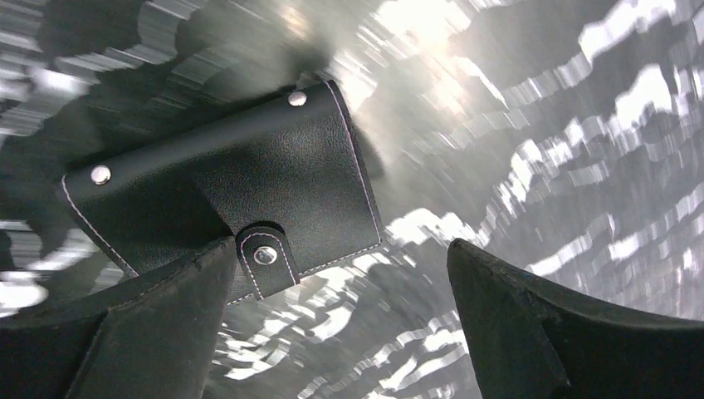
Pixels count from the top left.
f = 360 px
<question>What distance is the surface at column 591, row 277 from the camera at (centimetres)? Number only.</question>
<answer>27.6</answer>
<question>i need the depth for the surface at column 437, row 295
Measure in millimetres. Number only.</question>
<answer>227</answer>
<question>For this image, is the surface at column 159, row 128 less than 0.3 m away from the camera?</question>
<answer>Yep.</answer>
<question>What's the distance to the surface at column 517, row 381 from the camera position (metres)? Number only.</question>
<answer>0.090</answer>
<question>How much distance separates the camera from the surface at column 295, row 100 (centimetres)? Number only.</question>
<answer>13.0</answer>
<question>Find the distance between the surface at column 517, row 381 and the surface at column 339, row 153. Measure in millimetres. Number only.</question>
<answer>93</answer>
